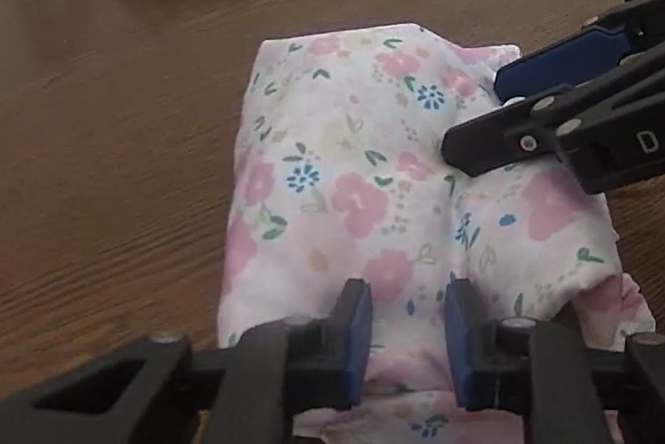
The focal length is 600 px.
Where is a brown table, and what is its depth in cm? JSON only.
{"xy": [3, 137], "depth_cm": 28.3}
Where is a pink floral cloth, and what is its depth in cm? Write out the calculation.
Pixel: (344, 186)
Edge pixels: (225, 243), (618, 243)
Apparent size = 618 - 225 = 393 px
Actual size ≈ 11.2 cm
Depth = focal length · actual size / apparent size = 600 · 11.2 / 393 = 17.1 cm
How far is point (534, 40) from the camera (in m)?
0.327
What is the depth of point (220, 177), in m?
0.245
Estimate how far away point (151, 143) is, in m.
0.268
